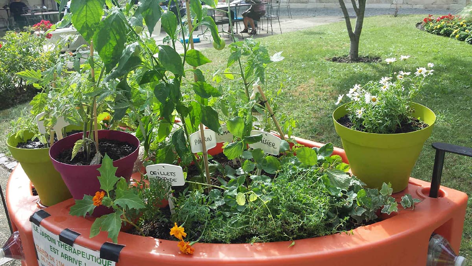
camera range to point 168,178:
1213 millimetres
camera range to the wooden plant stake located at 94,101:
1189 millimetres
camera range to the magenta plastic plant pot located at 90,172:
1159 millimetres
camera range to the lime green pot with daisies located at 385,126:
1257 millimetres
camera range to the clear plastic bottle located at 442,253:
1161 millimetres
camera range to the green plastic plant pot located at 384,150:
1220 millimetres
